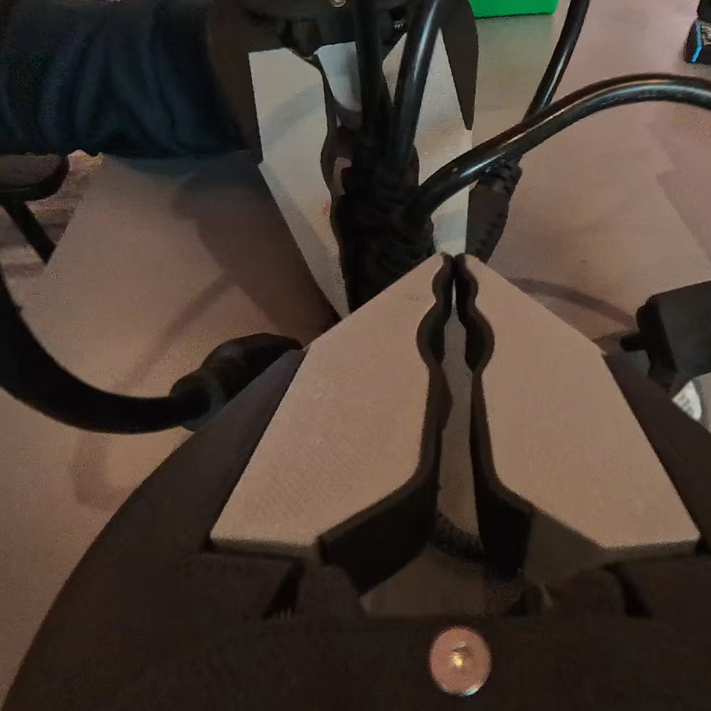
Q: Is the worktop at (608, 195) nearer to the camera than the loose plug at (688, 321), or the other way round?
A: The loose plug.
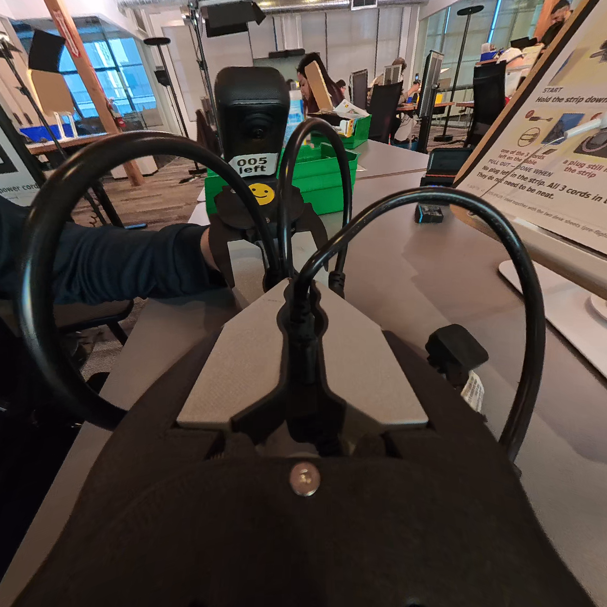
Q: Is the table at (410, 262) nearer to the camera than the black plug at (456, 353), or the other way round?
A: The black plug.
